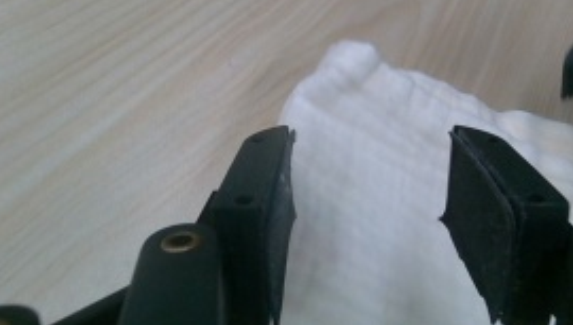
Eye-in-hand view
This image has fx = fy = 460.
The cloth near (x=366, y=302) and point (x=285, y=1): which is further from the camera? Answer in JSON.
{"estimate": "point (x=285, y=1)"}
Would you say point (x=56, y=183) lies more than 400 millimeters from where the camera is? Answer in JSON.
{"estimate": false}
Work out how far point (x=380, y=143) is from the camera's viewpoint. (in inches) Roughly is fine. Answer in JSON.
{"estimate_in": 7}
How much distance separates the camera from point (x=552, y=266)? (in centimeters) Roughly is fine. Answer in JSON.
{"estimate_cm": 7}
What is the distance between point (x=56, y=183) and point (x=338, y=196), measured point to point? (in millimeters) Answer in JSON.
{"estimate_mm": 90}
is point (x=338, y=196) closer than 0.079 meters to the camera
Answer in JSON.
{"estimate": false}
